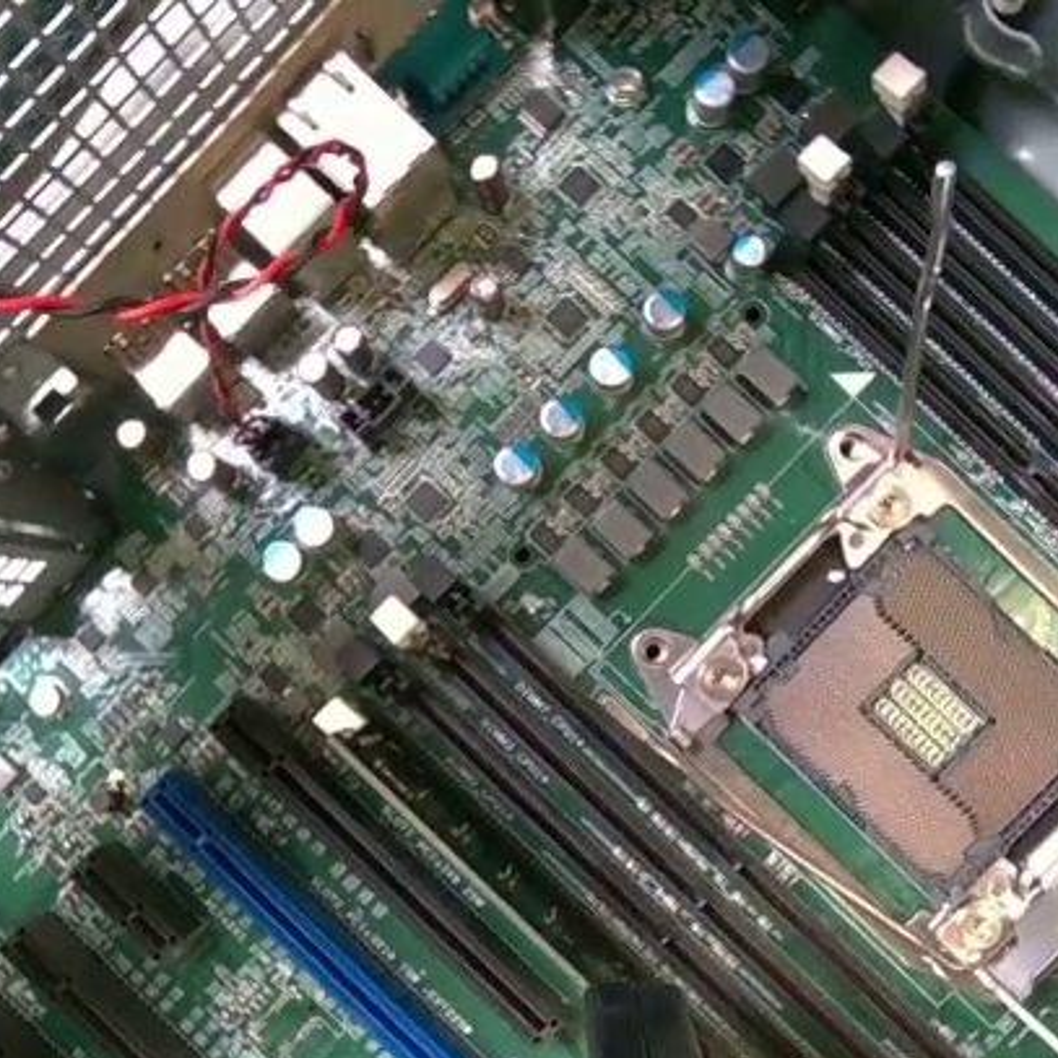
how far the motherboard at 557,656 from the processor chip at 916,703
Report lengths in inches. Leave out the unit. 3
Check whether the width of the processor chip at 916,703 is under 1 inch. True or false? False.
Estimate the camera's range to the motherboard. Report lengths in inches. Leave out the unit. 8
